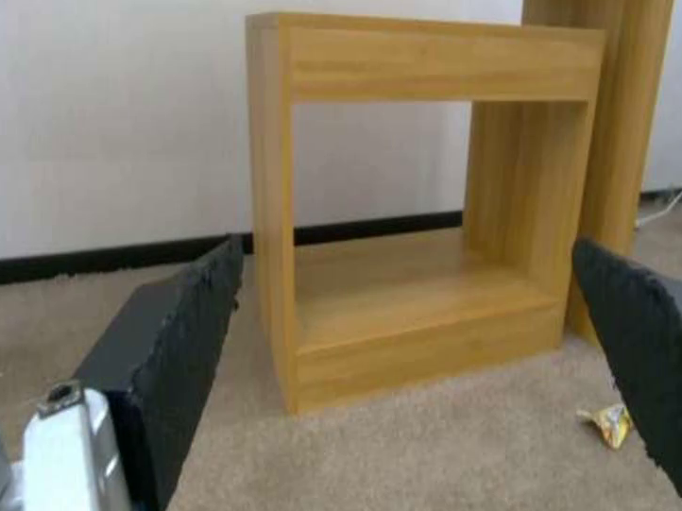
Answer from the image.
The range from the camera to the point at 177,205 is 120.1cm.
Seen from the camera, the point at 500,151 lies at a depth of 94.5cm.
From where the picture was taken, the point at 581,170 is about 76.3cm away.
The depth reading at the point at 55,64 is 106.0cm.
